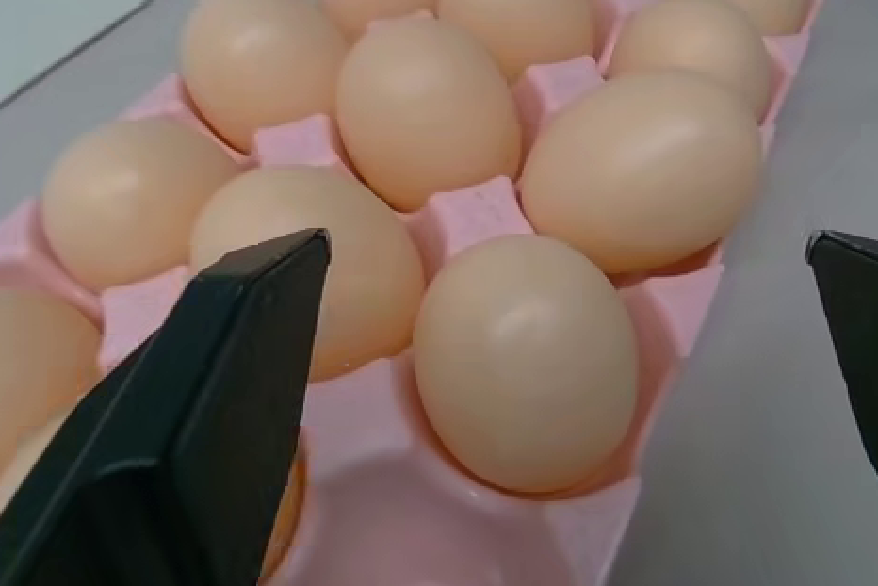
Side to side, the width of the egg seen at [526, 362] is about 3.7 cm.
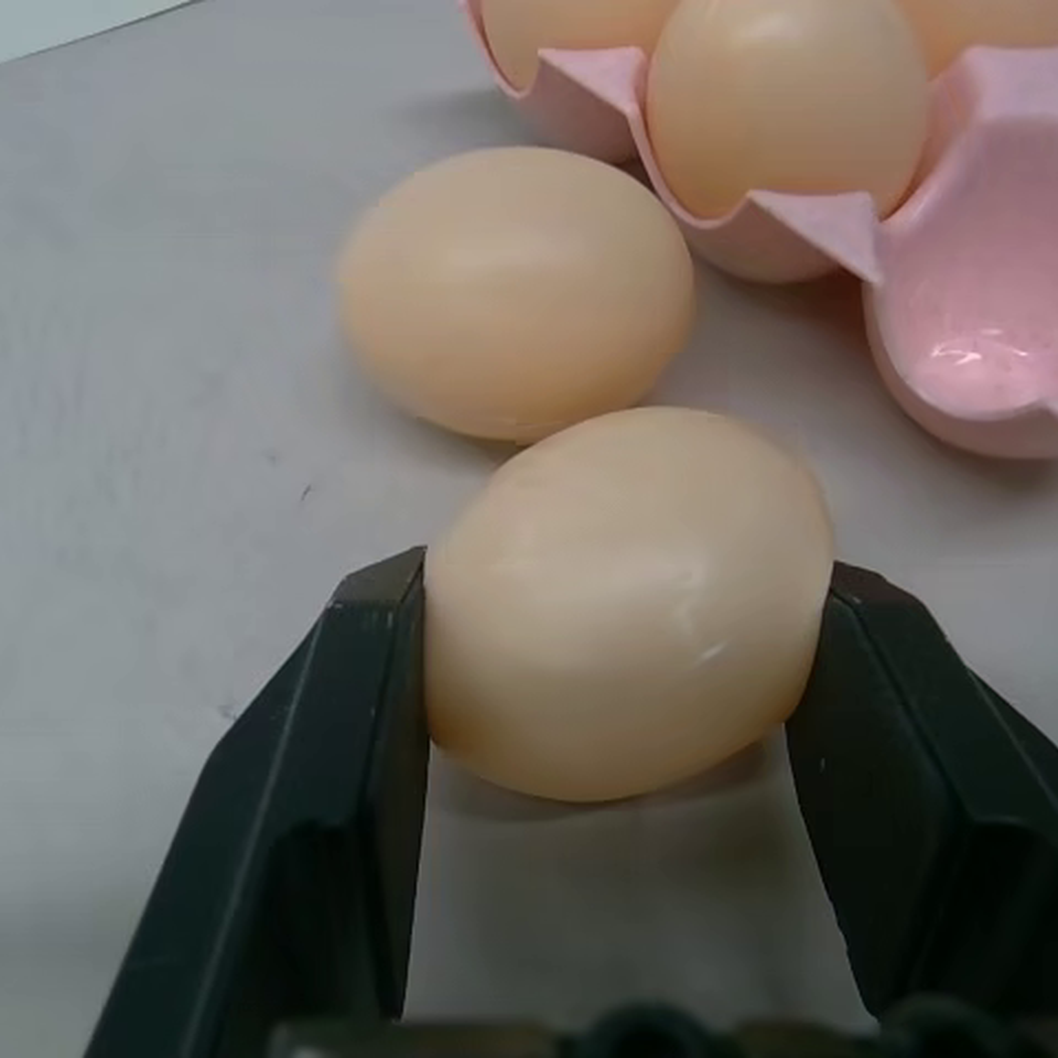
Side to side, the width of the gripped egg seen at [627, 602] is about 3.9 cm.
